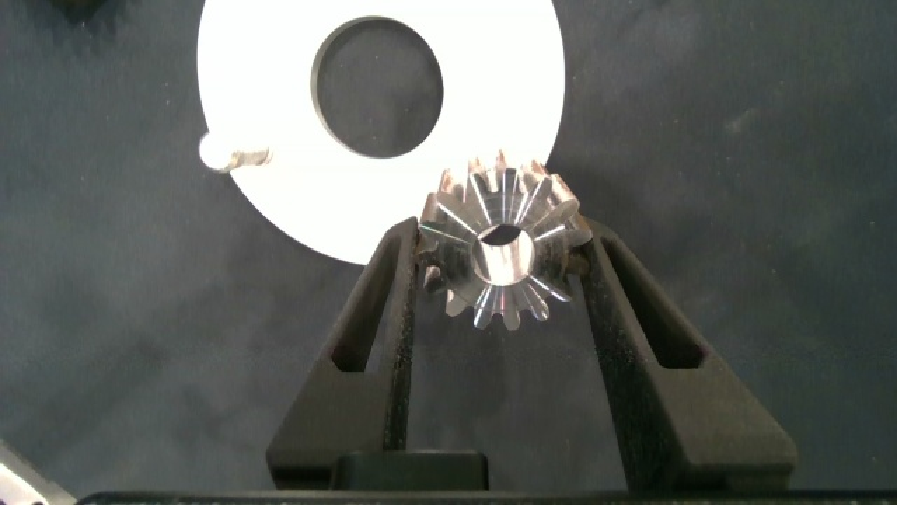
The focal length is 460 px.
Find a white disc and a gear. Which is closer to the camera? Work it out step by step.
White disc: at (331, 194), depth ≈ 18.3 cm
Gear: at (502, 223), depth ≈ 10.9 cm
Depths: 10.9 < 18.3
Closer to the camera: gear
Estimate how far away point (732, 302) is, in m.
0.190
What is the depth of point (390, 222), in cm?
18.4
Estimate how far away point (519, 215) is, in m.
0.104
